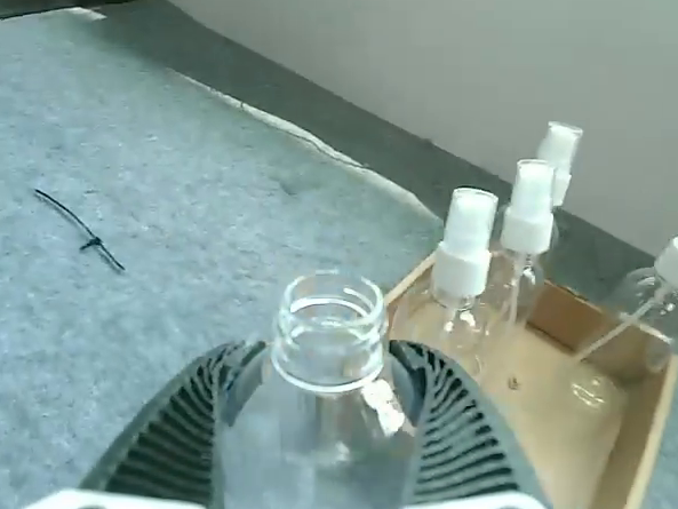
Distance of the spot at pixel (638, 436) from the lens?
=> Roughly 0.27 metres.
Distance of the spot at pixel (6, 490) from the lens?
=> Roughly 0.23 metres.
Distance of the spot at pixel (603, 17) from the lens?
=> Roughly 0.39 metres.
